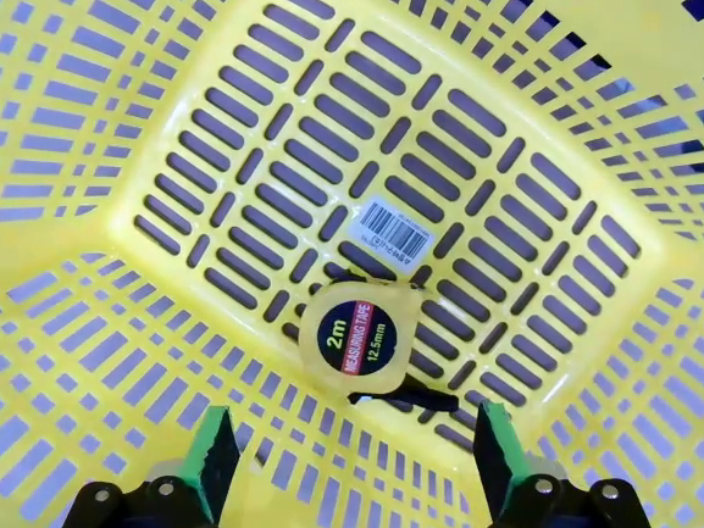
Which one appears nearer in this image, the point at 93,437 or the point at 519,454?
the point at 519,454

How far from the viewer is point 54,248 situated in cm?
19.1

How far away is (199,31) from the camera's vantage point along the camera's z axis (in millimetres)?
194

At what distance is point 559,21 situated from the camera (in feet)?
0.43

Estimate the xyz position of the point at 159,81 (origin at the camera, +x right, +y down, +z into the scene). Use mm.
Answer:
(-96, -92, 196)

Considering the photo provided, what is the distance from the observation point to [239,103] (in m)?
0.22

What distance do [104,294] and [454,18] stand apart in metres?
0.21

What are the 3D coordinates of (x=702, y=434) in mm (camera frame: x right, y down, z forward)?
(150, 71, 137)

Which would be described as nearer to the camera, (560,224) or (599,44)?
(599,44)

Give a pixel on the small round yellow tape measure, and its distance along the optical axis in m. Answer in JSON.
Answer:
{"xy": [360, 335], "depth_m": 0.215}

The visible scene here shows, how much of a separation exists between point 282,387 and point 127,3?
199mm

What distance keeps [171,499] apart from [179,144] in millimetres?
191

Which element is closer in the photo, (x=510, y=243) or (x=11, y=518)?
(x=11, y=518)

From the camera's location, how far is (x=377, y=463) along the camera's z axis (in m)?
0.22

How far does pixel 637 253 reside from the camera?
8.65 inches

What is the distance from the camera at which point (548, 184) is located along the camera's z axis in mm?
215

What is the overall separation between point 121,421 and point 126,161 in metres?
0.14

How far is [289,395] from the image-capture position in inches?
8.86
